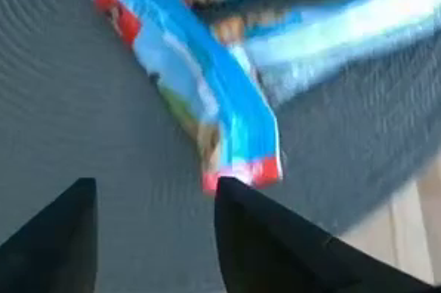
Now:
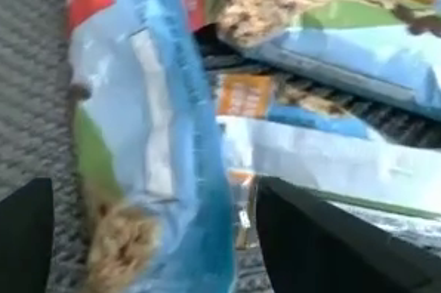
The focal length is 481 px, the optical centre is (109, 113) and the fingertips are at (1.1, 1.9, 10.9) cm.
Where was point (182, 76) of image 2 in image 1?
[195, 45]
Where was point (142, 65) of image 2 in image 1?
[174, 48]
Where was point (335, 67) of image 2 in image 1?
out of view
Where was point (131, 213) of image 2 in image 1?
[207, 125]
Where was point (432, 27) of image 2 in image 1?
out of view
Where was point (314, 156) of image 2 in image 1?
[277, 45]
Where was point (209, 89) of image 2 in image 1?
[211, 37]
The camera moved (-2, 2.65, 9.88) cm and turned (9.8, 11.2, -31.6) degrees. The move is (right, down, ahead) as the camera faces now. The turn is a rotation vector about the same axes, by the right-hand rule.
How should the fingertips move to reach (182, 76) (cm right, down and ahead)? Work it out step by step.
Match in image 1: (195, 45)
Lens distortion: small
Without the rotation = (195, 45) rotated by (-9.8, -11.2, 31.6) degrees = (105, 153)
Disparity in x = 105 - 182 = -77 px
Pixels from centre = 105 - 109 = -4 px
Depth = (focal length * move right - pixels from centre * move ahead) / disparity = (481 * (-2) - (-4) * 9.88) / (-77) = (-962 - (-39.52)) / (-77) = -922.48 / (-77) = 12.0 cm
Right of the camera = (x - centre x) * depth / focal length = (182 - 109) * 12.0 / 481 = 1.8 cm
Down from the camera = (y - centre y) * depth / focal length = (76 - 113) * 12.0 / 481 = -0.9 cm
From the fingertips = (right, down, depth) - fingertips = (1.8, -0.9, 12.0) - (1.1, 1.9, 10.9) = (0.7, -2.8, 1.1) cm
Between the fingers? no
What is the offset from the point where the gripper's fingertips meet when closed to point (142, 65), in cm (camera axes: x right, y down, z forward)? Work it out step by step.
Match in image 1: (174, 48)
Lens distortion: small
Without the rotation = (174, 48) rotated by (-9.8, -11.2, 31.6) degrees = (86, 145)
Disparity in y = 145 - 65 = 80 px
Pixels from centre = 145 - 113 = 32 px
Depth = (focal length * move down - pixels from centre * move ahead) / disparity = (481 * 2.65 - 32 * 9.88) / 80 = (1274.65 - 316.16) / 80 = 958.49 / 80 = 12.0 cm
Right of the camera = (x - centre x) * depth / focal length = (142 - 109) * 12.0 / 481 = 0.8 cm
Down from the camera = (y - centre y) * depth / focal length = (65 - 113) * 12.0 / 481 = -1.2 cm
From the fingertips = (right, down, depth) - fingertips = (0.8, -1.2, 12.0) - (1.1, 1.9, 10.9) = (-0.3, -3.1, 1.1) cm
Between the fingers? no
